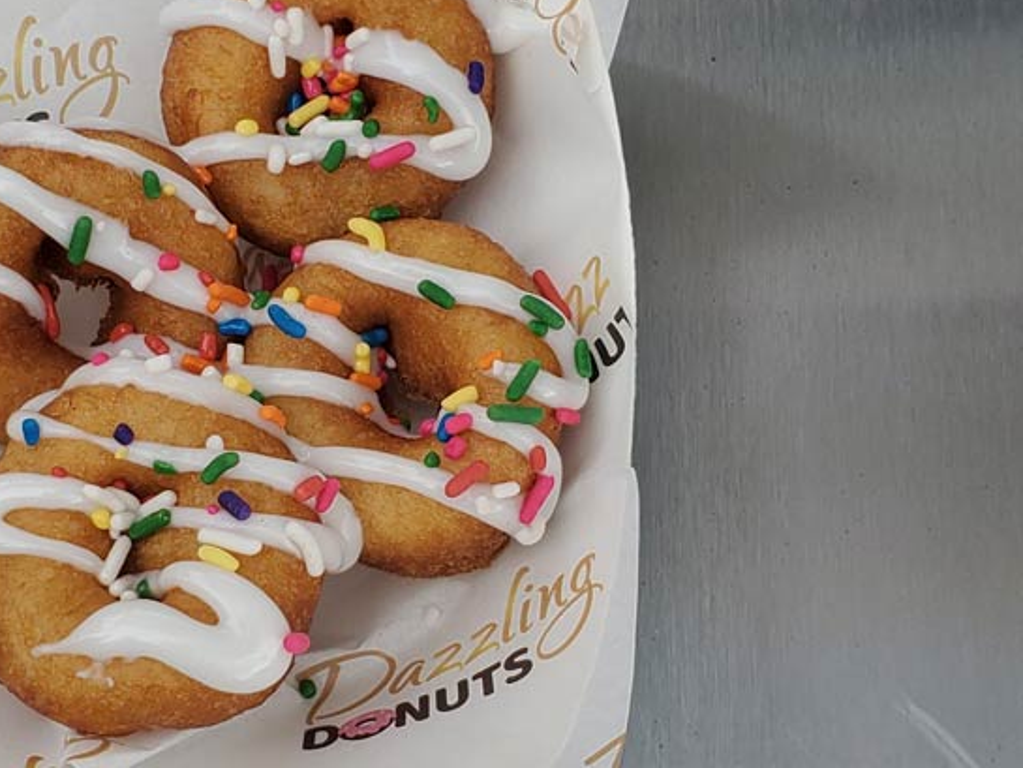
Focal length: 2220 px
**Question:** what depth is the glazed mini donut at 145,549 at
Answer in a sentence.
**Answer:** The glazed mini donut at 145,549 sits about 13.2 inches away.

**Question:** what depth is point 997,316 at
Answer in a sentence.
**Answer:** Point 997,316 sits about 15.8 inches away.

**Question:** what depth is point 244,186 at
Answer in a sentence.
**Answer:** Point 244,186 sits about 14.5 inches away.

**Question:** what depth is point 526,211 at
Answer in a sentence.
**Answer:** Point 526,211 sits about 14.5 inches away.

